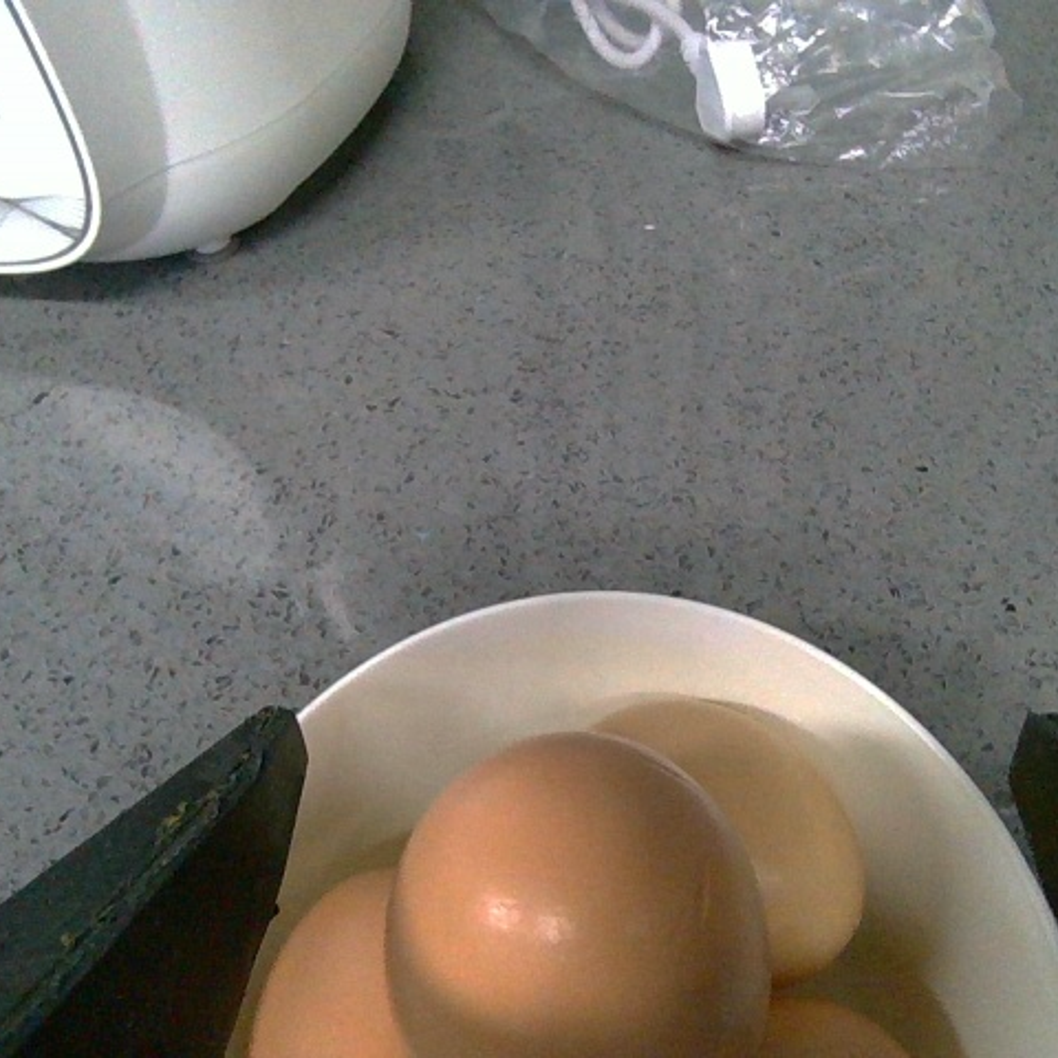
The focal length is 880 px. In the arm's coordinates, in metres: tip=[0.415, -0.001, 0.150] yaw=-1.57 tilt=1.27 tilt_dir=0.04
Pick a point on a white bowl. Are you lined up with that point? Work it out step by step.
White bowl: pixel (957, 959)
Where the gripper would land if lowered straight down: (654, 944)
Gap right in the picture ≈ 0.041 m
Gap up in the picture ≈ -0.014 m
Picture right, in the arm's axes = (cos(yaw), sin(yaw)) = (cos(-1.57), sin(-1.57)) = (0.001, -1.000)
Picture up, in the arm's axes = (-sin(yaw), cos(yaw)) = (1.000, 0.001)
Move = gap right × picture right + gap up × picture up = 0.041 × (0.001, -1.000) + (-0.014) × (1.000, 0.001) = (-0.014, -0.041) m
Goal = tip + move = (0.415, -0.001) + (-0.014, -0.041) = (0.401, -0.042) m
Length of the move = √((-0.014)² + (-0.041)²) = 0.043 m
Lined up (within 0.02 m)? 0.043 ≥ 0.02, so no
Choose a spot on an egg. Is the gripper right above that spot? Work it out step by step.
Egg: pixel (576, 915)
Where the gripper would land if lowered straight down: (654, 944)
Gap right in the picture ≈ -0.006 m
Gap up in the picture ≈ -0.024 m (measured parallel to the ground, though from here the point appears above the landing spot)
Picture right, in the arm's axes = (cos(yaw), sin(yaw)) = (cos(-1.57), sin(-1.57)) = (0.001, -1.000)
Picture up, in the arm's axes = (-sin(yaw), cos(yaw)) = (1.000, 0.001)
Move = gap right × picture right + gap up × picture up = -0.006 × (0.001, -1.000) + (-0.024) × (1.000, 0.001) = (-0.024, 0.006) m
Goal = tip + move = (0.415, -0.001) + (-0.024, 0.006) = (0.391, 0.005) m
Length of the move = √((-0.024)² + 0.006²) = 0.025 m
Lined up (within 0.02 m)? 0.025 ≥ 0.02, so no
